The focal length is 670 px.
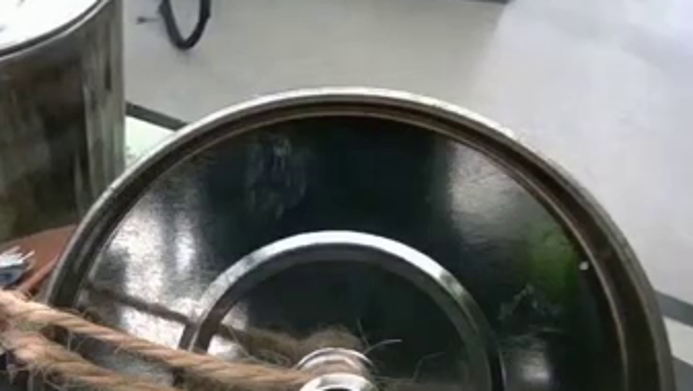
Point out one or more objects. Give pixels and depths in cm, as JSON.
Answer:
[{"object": "silver tin can", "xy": [352, 371], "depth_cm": 8.1}]

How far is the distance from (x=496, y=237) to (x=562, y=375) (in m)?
0.022

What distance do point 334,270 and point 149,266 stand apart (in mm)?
24

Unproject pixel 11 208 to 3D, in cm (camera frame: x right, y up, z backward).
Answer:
(-6.8, -0.3, -12.7)

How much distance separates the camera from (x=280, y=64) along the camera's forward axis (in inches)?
72.79

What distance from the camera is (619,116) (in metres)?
2.019

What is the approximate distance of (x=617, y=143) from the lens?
6.295 feet

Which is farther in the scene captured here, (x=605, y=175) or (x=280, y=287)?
(x=605, y=175)

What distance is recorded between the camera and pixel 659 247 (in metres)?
1.653

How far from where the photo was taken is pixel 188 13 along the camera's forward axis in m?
1.906

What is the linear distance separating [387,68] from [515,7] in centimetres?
65.3

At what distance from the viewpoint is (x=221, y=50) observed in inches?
72.28

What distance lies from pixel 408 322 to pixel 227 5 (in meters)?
2.037

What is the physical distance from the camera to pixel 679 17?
252.0 centimetres

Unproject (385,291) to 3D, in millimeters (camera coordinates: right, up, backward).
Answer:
(5, -12, -86)

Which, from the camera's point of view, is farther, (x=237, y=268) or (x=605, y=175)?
(x=605, y=175)

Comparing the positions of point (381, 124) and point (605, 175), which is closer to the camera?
point (381, 124)

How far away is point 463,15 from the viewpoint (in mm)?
2243
